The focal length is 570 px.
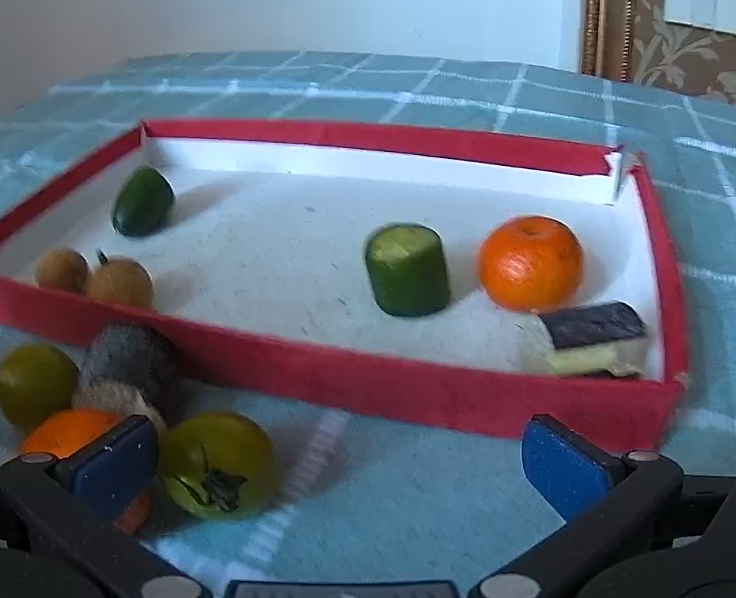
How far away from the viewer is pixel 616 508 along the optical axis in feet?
0.243

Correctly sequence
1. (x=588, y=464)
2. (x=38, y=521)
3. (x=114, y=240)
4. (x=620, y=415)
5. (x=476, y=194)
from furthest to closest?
1. (x=476, y=194)
2. (x=114, y=240)
3. (x=620, y=415)
4. (x=588, y=464)
5. (x=38, y=521)

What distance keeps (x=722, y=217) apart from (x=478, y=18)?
61.5 cm

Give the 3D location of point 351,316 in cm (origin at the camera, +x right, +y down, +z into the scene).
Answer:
(-0.7, 0.7, 23.6)

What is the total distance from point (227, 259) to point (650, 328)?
7.53 inches

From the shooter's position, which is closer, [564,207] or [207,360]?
[207,360]

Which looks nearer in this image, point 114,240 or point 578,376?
point 578,376

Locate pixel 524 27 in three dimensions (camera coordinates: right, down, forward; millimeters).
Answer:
(242, -411, 788)

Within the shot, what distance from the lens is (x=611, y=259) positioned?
0.262m

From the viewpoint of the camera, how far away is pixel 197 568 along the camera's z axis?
0.479ft

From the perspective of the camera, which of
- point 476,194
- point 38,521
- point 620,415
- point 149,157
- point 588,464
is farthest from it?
point 149,157

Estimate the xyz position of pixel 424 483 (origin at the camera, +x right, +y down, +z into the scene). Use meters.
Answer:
(0.018, 0.056, 0.170)

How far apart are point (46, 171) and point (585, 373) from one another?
0.405 metres

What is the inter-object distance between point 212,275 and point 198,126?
0.465 feet

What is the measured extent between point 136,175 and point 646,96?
1.567 ft

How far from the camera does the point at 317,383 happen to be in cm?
18.6

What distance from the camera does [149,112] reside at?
49.3 centimetres

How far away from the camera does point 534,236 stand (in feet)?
0.727

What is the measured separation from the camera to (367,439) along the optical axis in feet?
0.609

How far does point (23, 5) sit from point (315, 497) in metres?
1.052

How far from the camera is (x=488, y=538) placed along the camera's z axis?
0.153 m

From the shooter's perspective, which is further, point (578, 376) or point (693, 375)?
point (693, 375)

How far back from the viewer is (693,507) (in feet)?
0.261
